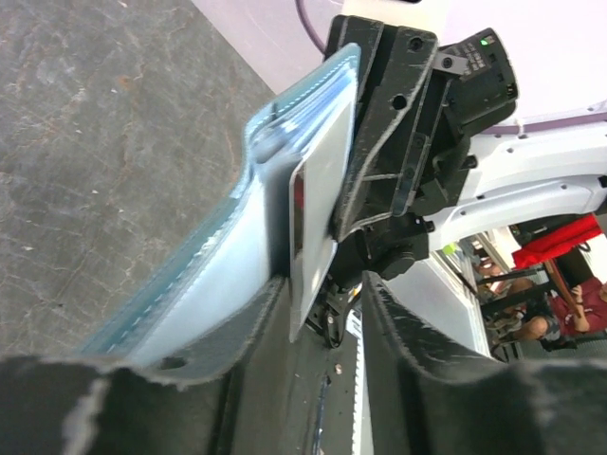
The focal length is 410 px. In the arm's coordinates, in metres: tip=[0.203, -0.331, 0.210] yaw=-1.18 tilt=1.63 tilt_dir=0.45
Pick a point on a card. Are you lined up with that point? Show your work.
Card: at (315, 204)
Where the gripper would land if lowered straight down: (81, 418)
Offset right in the image: about -0.014 m (measured parallel to the ground, though from here the point appears right of the landing spot)
Offset up in the image: about 0.023 m
Image right, in the arm's axes = (cos(yaw), sin(yaw)) = (cos(-1.18), sin(-1.18)) = (0.381, -0.925)
Image up, in the arm's axes = (-sin(yaw), cos(yaw)) = (0.925, 0.381)
Move = offset right * image right + offset up * image up = -0.014 * (0.381, -0.925) + 0.023 * (0.925, 0.381) = (0.016, 0.022) m
Target = tip + move = (0.203, -0.331) + (0.016, 0.022) = (0.219, -0.309) m
Length of the move = sqrt(0.016^2 + 0.022^2) = 0.027 m
Lined up (within 0.02 m)? 0.027 >= 0.02, so no
